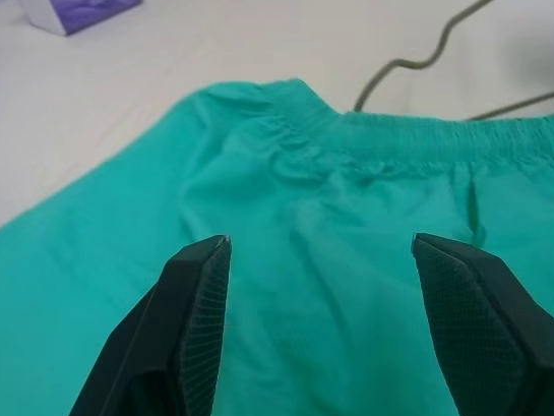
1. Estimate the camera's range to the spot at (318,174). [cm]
About 20.9 centimetres.
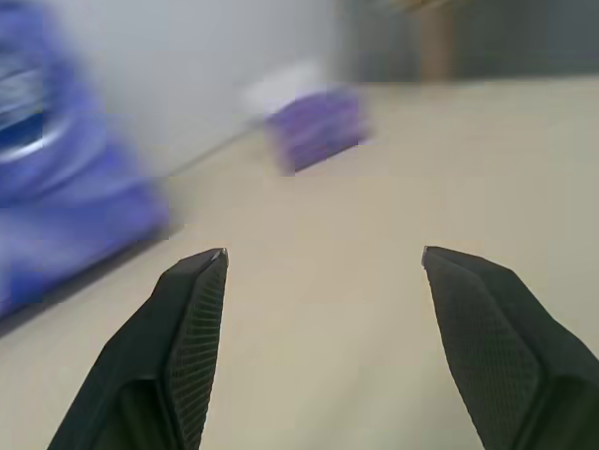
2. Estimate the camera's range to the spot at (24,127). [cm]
About 33.2 centimetres.
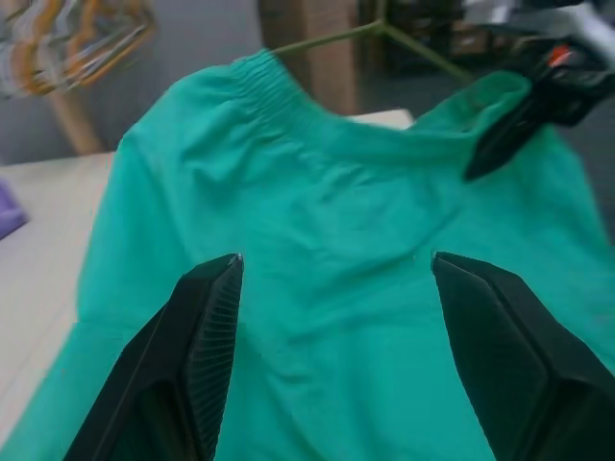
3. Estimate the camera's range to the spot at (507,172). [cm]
About 28.9 centimetres.
